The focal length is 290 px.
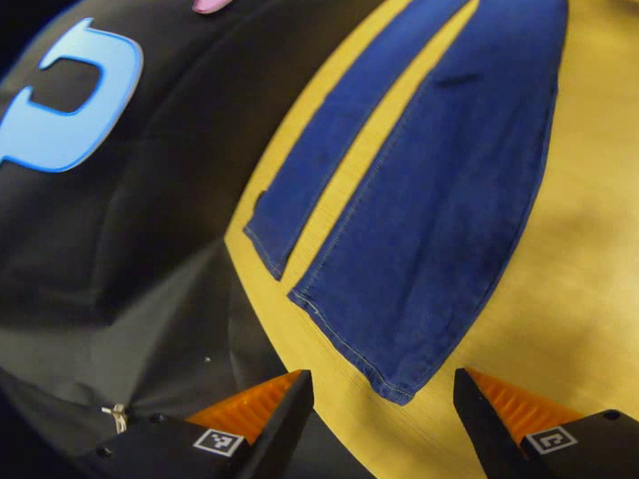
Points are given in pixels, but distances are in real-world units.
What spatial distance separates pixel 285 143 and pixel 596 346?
59.2 cm

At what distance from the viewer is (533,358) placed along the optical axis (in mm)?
126

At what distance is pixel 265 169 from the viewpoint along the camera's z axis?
0.603m

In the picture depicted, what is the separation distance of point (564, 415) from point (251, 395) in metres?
0.127

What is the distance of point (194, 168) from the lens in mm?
558

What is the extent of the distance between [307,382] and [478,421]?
0.084 m

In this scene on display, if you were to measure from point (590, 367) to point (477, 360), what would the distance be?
81 millimetres

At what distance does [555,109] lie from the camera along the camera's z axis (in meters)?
0.146

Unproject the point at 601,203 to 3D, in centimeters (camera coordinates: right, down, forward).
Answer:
(17.1, -2.8, 11.1)

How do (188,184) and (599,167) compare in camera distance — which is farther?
(188,184)

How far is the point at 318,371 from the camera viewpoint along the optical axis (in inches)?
11.60

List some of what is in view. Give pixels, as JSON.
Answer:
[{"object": "wooden table", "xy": [616, 231]}]

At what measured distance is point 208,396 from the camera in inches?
16.12

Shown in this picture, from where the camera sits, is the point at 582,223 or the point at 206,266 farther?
the point at 206,266

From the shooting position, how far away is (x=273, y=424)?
0.272ft

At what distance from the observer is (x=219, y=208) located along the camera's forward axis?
0.645 m

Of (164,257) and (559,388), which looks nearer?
(559,388)

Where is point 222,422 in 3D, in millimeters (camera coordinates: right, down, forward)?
(-40, 74, 80)
